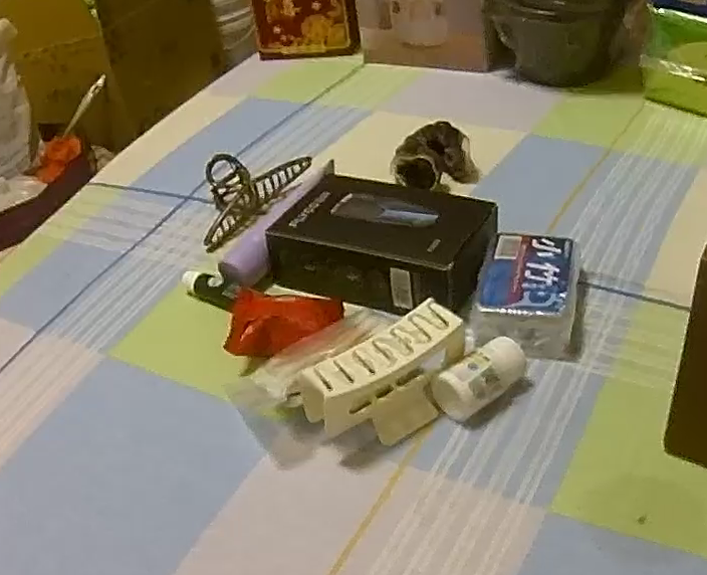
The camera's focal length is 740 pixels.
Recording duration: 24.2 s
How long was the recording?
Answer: 24.2 seconds
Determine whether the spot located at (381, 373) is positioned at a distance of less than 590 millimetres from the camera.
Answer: yes
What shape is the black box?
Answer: A rectangular block
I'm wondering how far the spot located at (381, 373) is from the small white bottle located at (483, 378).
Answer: 54 millimetres
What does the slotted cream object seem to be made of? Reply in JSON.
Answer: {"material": "plastic"}
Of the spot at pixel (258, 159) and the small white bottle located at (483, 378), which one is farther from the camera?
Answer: the spot at pixel (258, 159)
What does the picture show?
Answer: Various small items, including a black box, a hair claw, a white bottle and a red packet, sit together on a checked tablecloth.
